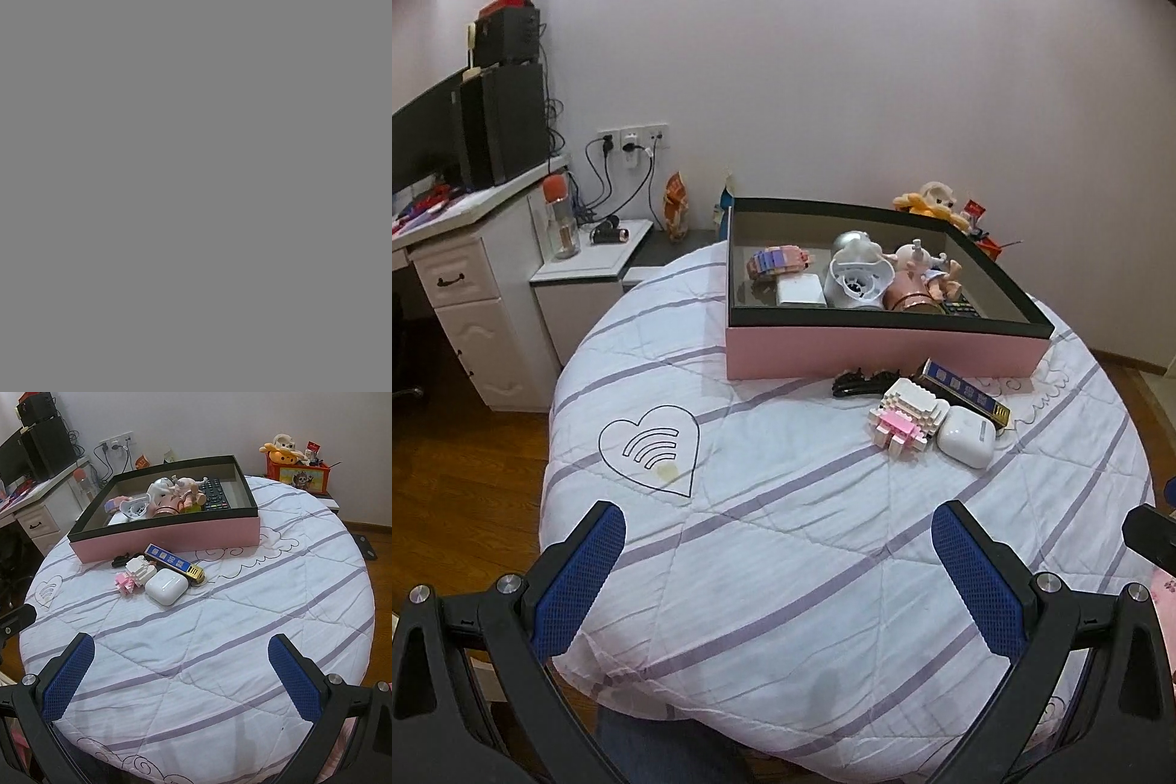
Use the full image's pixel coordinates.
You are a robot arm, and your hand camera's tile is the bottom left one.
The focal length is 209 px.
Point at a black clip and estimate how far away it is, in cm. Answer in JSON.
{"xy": [121, 560], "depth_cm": 28.9}
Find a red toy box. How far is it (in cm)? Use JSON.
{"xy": [297, 475], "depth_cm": 82.9}
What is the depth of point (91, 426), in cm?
98.0
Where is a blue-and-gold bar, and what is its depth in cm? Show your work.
Position in the image: (175, 563)
Edge pixels: (145, 548), (204, 578)
Span in the image = √((204 − 145)² + (578 − 548)²) = 66 px
Actual span ≈ 8.3 cm
Distance from the camera = focal length × actual span / span in the image = 209 × 8.3 / 66 = 26.3 cm
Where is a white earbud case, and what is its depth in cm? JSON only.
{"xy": [166, 586], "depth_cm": 23.2}
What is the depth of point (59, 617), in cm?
24.9
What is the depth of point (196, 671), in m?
0.17
